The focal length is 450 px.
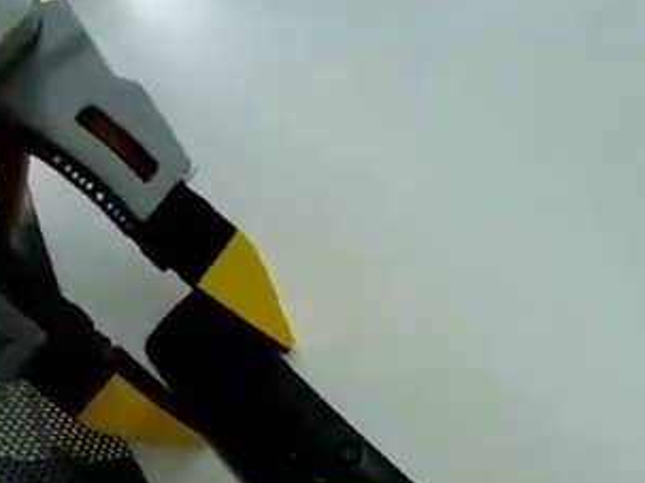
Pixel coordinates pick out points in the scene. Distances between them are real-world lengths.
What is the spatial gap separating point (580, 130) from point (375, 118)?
99 millimetres

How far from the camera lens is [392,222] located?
179mm

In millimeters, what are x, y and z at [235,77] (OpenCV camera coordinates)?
(-52, -99, 254)

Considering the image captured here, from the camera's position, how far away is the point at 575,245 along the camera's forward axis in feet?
0.514

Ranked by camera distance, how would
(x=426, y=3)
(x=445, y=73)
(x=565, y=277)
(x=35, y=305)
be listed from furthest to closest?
(x=426, y=3) → (x=445, y=73) → (x=565, y=277) → (x=35, y=305)

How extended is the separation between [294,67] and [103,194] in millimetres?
167

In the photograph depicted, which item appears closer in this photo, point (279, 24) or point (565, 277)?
point (565, 277)

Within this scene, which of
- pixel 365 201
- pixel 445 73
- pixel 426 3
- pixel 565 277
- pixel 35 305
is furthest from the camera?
pixel 426 3

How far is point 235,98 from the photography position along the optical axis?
0.796 ft

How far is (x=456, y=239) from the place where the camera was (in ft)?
0.555

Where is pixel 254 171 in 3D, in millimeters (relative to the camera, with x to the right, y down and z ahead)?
(-32, -34, 209)

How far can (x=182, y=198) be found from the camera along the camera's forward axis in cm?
12.0

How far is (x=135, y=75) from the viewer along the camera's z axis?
28.9 centimetres

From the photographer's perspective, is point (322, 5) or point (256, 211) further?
point (322, 5)

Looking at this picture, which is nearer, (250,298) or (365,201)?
(250,298)

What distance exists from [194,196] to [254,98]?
0.135 meters

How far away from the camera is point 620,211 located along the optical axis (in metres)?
0.159

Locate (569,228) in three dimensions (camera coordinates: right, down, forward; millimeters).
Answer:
(98, -8, 161)

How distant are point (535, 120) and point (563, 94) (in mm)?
28

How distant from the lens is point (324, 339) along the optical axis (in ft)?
0.525

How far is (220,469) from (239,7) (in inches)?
12.07

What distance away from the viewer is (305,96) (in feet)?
0.754
